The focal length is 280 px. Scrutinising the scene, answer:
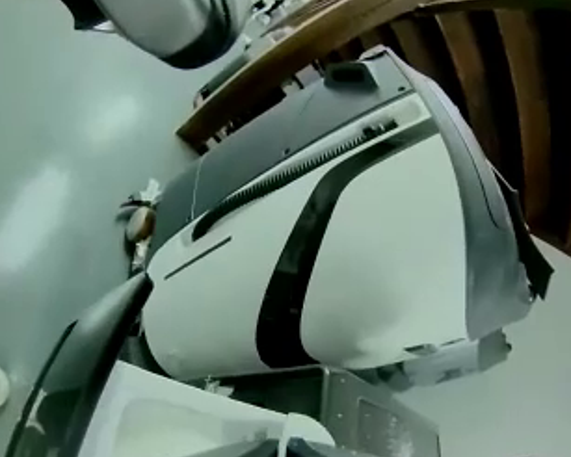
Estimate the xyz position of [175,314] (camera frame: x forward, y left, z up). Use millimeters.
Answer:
(592, 252, -188)

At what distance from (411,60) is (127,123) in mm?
1380

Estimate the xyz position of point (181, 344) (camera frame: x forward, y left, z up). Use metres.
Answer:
(0.588, 0.246, -0.260)

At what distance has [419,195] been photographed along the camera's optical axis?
40.1 centimetres

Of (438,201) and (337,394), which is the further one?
(438,201)

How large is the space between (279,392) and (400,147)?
0.406m

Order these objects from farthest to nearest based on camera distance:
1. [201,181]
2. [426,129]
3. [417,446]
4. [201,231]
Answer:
[201,181] → [201,231] → [426,129] → [417,446]

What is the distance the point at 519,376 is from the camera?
3.344 feet

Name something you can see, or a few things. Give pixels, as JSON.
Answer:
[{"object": "white scoop", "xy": [304, 431]}, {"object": "open detergent drawer", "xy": [153, 431]}]

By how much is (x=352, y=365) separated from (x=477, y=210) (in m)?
0.375

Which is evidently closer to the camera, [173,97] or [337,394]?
[337,394]

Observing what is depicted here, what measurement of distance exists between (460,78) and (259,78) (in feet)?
2.962

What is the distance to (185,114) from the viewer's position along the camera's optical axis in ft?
5.113

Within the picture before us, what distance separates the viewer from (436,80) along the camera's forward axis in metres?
1.372

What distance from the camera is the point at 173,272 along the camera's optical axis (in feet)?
2.075

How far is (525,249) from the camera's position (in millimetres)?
459

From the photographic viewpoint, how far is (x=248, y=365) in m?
0.515

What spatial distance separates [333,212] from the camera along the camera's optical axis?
0.467 metres
